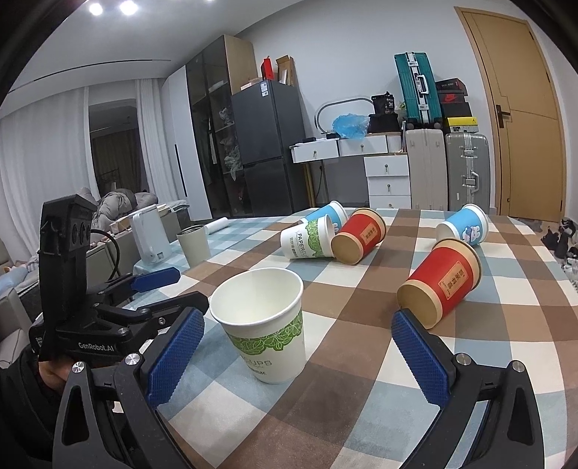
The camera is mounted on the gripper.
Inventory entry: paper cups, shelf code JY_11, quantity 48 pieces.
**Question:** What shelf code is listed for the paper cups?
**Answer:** The listed shelf code is JY_11.

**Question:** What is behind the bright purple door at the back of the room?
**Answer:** The door is light brown rather than purple, and it is closed, so what is behind it can't be seen.

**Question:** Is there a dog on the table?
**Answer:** No, there is no dog on the table.

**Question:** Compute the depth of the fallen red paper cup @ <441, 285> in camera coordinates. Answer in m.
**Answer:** 0.17 metres

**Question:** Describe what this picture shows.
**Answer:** Several cups stand or lie on a table with a checked cloth, with black robot grippers in front and suitcases, drawers and a door in the room behind.

